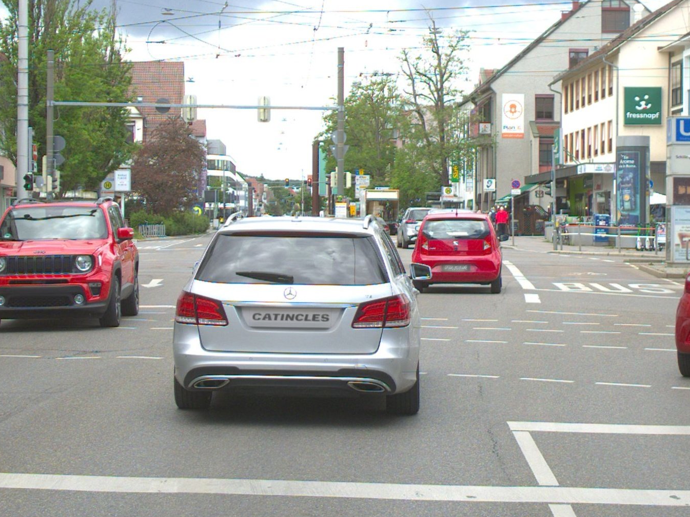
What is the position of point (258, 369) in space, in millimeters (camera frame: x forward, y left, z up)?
(11842, 584, -745)

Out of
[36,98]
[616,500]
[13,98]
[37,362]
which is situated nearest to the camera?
[616,500]

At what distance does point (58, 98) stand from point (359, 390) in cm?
6380

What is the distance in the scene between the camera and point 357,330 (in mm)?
11876

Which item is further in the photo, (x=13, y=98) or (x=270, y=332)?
(x=13, y=98)

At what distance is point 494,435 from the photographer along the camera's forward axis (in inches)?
488

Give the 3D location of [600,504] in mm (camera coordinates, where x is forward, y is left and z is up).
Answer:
(9507, -1378, -1320)

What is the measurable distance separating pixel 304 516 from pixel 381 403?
3.08m

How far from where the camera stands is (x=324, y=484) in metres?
10.0

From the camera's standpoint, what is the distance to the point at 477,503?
378 inches

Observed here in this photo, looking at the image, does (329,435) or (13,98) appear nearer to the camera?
(329,435)

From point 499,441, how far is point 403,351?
0.90 m

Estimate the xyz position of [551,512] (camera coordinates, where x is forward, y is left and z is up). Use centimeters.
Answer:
(925, -108, -132)

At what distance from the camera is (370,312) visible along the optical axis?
1189 centimetres

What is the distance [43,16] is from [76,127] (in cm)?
522

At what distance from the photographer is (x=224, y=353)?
11936 millimetres

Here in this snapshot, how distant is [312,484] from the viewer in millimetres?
9989

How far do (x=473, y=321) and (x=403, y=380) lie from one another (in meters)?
12.5

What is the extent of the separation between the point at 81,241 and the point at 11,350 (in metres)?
3.54

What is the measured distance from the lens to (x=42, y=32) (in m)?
71.8

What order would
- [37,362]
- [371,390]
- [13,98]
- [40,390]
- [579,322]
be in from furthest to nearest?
[13,98] > [579,322] > [37,362] > [40,390] > [371,390]

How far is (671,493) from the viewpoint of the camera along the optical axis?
10.1 metres
